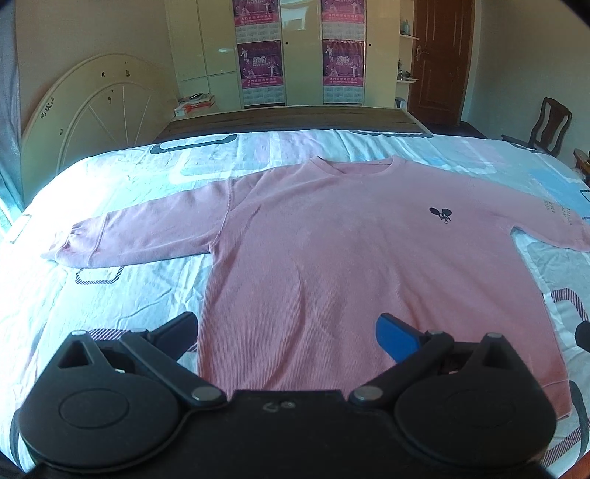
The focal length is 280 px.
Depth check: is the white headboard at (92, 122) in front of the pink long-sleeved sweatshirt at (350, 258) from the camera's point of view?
No
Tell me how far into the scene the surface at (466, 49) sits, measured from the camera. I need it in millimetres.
2148
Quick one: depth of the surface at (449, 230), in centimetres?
40.3
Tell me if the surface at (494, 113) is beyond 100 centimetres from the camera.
Yes
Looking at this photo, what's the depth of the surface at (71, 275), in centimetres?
37.5
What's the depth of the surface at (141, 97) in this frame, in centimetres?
148.1
